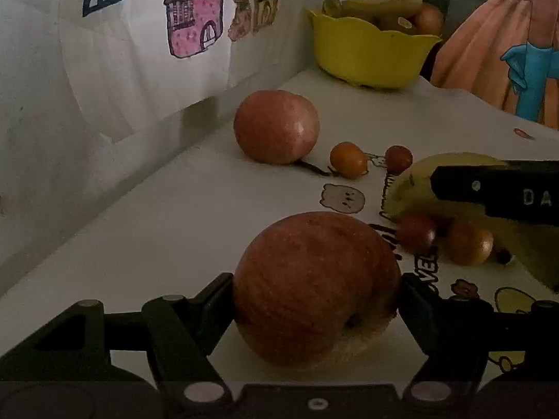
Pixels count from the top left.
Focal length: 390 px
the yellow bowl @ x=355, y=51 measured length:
164 millimeters
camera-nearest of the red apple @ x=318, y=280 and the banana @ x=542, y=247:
the red apple
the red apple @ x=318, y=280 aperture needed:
57 millimeters
